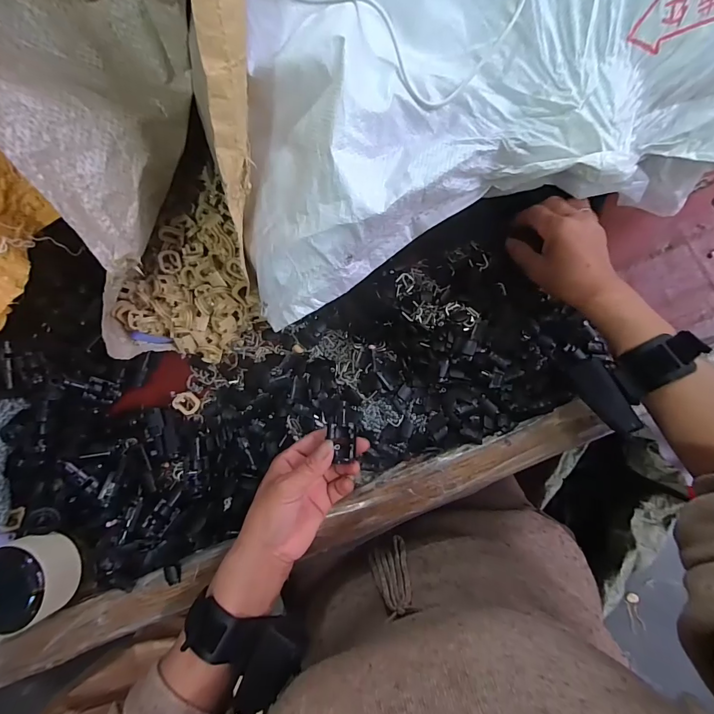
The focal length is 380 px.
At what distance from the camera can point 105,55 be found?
11.45 inches

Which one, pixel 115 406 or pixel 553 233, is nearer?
pixel 553 233

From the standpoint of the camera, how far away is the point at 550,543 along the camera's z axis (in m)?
0.447

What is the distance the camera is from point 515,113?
1.026 feet

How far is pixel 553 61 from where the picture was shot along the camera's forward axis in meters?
0.296

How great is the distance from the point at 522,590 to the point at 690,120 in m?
0.443

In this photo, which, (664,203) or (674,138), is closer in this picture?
(674,138)

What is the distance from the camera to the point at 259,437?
0.403m

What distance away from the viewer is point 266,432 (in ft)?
1.326

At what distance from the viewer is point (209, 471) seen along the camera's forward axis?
0.392 metres

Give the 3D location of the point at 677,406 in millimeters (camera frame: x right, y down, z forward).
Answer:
(251, 39, 294)

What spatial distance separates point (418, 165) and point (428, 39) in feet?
0.364

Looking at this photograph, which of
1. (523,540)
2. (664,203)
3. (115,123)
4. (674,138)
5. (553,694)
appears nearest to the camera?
(553,694)

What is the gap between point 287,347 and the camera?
0.418 m

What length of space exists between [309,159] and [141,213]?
15.2 cm

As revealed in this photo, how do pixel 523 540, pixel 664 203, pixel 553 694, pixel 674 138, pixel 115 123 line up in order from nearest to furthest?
pixel 553 694, pixel 115 123, pixel 674 138, pixel 664 203, pixel 523 540

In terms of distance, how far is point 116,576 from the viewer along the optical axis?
1.257 ft

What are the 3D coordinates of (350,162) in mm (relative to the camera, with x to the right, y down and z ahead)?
(-5, -153, 294)

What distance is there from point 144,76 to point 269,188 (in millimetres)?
131

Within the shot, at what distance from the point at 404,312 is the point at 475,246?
0.118 m

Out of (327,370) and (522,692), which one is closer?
(522,692)

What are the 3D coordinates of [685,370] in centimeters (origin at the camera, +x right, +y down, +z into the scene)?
(25.4, 1.0, 29.1)

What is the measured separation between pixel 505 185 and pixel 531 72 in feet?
0.290
